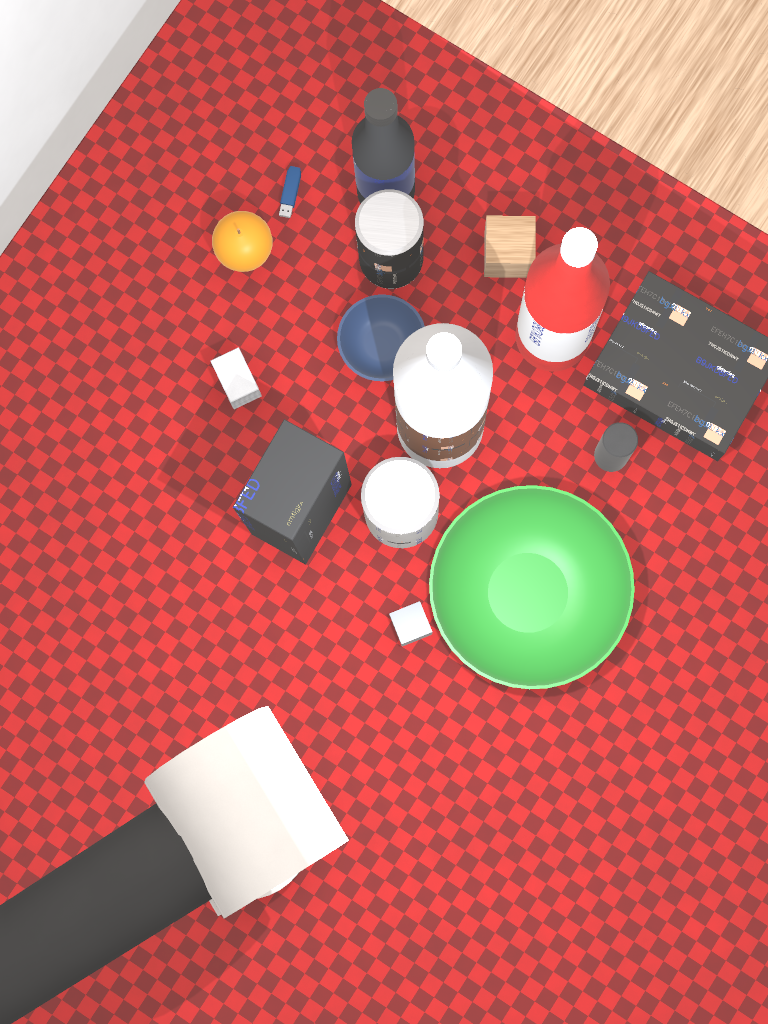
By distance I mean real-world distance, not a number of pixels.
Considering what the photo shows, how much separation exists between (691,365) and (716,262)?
0.431 ft

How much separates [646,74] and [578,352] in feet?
3.82

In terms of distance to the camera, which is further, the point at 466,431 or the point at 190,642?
the point at 190,642

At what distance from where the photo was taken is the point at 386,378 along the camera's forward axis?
5.595 feet

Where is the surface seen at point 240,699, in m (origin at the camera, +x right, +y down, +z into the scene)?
(-0.142, 0.186, 1.686)

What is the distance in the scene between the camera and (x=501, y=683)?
1.62 meters

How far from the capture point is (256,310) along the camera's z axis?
1.75m

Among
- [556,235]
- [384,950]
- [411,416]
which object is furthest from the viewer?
[556,235]

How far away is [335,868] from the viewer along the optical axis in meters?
1.66

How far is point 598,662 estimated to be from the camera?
5.326 feet

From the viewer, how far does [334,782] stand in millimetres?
1672

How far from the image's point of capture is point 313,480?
5.043 feet

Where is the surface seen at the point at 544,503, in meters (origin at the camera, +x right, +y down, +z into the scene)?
(0.158, -0.008, 1.675)

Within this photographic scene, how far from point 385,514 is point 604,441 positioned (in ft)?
0.74

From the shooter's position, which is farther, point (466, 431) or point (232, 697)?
point (232, 697)

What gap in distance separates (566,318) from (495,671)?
13.87 inches

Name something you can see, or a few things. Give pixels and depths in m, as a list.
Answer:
- bowl [376, 334]: 1.736 m

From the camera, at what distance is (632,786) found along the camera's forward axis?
1.67 metres
